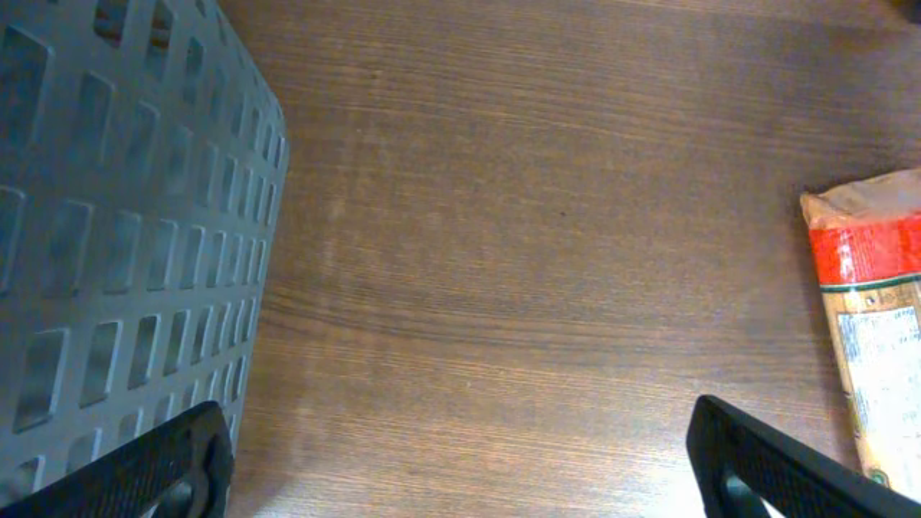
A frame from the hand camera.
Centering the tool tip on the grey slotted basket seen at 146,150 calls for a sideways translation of 12 centimetres to the left.
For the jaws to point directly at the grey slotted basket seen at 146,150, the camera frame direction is up.
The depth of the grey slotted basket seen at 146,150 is 18 centimetres.
